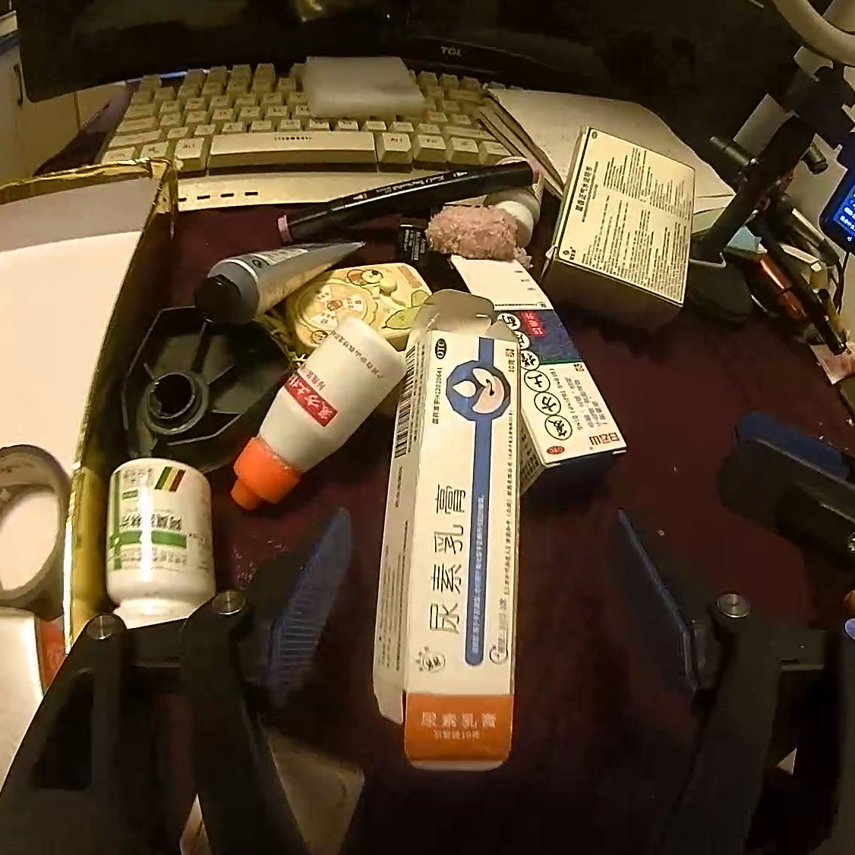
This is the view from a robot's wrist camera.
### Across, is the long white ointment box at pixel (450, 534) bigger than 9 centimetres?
no

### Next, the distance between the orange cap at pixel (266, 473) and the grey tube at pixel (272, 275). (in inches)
2.6

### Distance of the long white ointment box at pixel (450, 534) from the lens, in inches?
4.8

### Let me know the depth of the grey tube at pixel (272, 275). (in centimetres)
14.5

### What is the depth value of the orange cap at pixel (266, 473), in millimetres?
131

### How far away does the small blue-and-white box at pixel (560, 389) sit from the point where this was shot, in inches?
6.4

